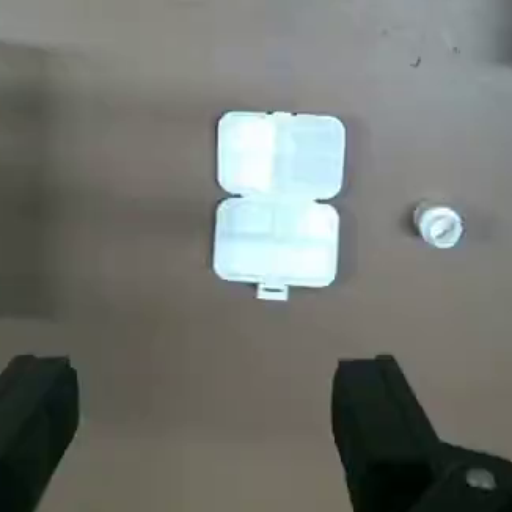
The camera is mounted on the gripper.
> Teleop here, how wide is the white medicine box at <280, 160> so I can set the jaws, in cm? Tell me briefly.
10.2 centimeters, roughly.
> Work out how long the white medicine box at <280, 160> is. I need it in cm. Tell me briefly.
Roughly 16.3 centimeters.
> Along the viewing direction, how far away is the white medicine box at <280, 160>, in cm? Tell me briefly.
53.6 centimeters, roughly.
